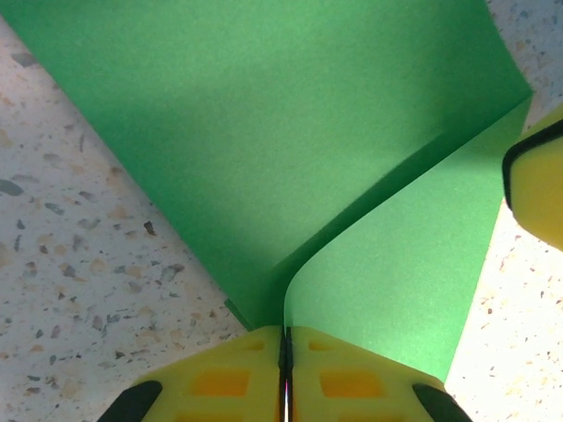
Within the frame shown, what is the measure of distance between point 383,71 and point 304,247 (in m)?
0.050

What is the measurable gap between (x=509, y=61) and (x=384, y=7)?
0.042m

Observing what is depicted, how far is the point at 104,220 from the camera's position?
8.2 cm

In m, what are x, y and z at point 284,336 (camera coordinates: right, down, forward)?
(0.001, 0.029, 0.083)

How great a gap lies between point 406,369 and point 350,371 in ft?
0.034

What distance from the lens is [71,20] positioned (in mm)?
72

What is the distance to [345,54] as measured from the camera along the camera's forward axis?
3.52 inches

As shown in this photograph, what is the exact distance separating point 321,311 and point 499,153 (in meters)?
0.070

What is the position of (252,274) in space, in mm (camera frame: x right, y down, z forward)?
(-7, 16, 93)

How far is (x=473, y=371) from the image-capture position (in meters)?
0.121

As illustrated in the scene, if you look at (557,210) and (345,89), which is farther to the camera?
(345,89)

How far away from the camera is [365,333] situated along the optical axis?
4.12 inches

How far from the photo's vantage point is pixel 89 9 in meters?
0.073

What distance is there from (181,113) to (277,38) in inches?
1.13

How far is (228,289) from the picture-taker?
0.092 m

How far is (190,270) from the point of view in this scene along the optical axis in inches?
3.50

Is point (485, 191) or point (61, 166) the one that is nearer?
point (61, 166)

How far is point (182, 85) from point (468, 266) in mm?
97

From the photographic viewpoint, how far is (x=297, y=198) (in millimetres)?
93

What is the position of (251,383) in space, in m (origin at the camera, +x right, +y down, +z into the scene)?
(-0.005, 0.030, 0.063)

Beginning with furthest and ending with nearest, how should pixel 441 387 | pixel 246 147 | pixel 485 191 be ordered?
1. pixel 485 191
2. pixel 246 147
3. pixel 441 387

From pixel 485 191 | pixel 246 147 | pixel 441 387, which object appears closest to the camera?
pixel 441 387
